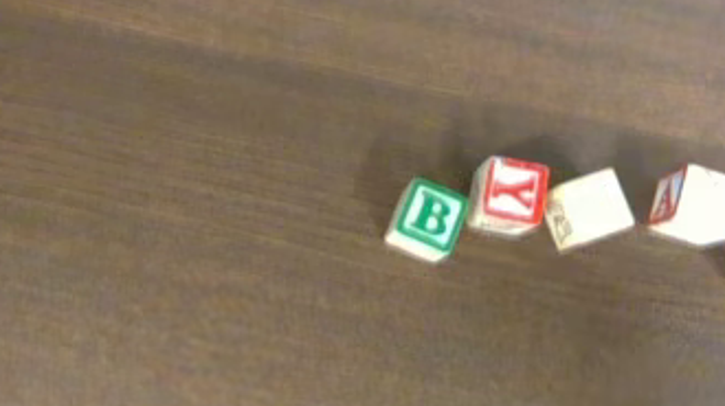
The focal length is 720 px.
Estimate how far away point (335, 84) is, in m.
0.392
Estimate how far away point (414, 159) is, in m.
0.386
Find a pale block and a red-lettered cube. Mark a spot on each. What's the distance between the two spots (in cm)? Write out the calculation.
Pale block: at (587, 209), depth ~ 35.1 cm
Red-lettered cube: at (506, 194), depth ~ 35.1 cm
Gap in the image plane ~ 4.1 cm
Depth gap = 35.1 - 35.1 = 0.0 cm
Total distance = sqrt(gap in the image plane**2 + depth gap**2) = sqrt(4.1**2 + 0.0**2) = 4.1 cm
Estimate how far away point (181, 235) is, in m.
0.379
